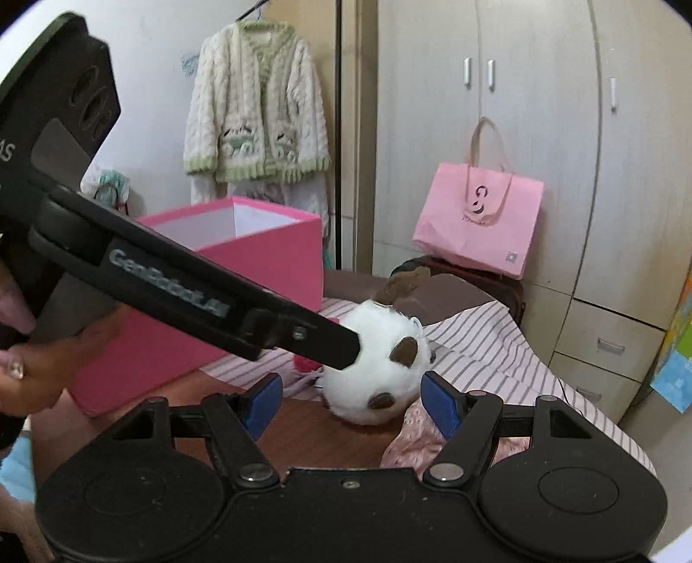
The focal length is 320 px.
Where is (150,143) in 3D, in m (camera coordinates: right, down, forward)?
(-0.975, -0.799, 1.203)

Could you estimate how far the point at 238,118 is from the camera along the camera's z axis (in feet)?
3.01

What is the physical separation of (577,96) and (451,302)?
0.70 meters

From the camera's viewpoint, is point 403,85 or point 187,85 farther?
point 187,85

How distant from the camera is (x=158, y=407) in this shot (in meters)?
0.07

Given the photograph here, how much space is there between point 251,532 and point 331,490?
1.7cm

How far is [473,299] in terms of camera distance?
0.45m

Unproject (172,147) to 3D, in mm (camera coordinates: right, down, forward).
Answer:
(-892, -802, 1296)

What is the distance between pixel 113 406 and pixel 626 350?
112.9 cm

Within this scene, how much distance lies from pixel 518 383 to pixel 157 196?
1.68 m

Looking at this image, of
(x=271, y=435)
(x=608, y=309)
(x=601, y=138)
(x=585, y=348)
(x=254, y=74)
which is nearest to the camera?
(x=271, y=435)

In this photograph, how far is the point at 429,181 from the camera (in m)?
0.92

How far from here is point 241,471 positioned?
55mm

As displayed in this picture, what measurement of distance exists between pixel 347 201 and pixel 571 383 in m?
1.09

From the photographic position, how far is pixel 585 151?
592 millimetres

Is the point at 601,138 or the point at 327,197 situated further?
the point at 327,197

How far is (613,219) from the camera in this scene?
610 millimetres

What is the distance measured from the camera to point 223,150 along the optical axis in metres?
0.95

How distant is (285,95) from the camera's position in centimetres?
99.9

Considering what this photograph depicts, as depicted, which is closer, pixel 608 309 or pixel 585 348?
pixel 608 309

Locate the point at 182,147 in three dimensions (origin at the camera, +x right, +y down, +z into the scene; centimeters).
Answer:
(-85.3, -80.8, 133.6)

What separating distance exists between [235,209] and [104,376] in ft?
1.03

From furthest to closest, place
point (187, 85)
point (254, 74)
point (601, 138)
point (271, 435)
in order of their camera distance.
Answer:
1. point (187, 85)
2. point (254, 74)
3. point (601, 138)
4. point (271, 435)
